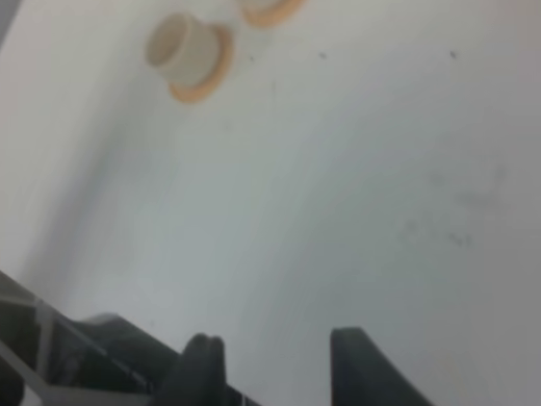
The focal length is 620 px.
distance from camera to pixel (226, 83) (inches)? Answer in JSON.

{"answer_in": 20.2}

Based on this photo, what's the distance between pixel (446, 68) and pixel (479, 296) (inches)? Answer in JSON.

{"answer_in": 5.7}

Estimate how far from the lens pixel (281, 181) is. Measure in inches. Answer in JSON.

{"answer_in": 17.2}

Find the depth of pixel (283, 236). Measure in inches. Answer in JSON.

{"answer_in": 16.4}

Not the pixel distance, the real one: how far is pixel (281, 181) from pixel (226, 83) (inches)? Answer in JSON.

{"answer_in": 4.8}

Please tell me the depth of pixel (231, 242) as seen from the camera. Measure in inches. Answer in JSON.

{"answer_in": 17.4}

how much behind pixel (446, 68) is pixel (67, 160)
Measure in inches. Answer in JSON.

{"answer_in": 9.3}

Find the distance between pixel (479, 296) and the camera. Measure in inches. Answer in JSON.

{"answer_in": 12.7}

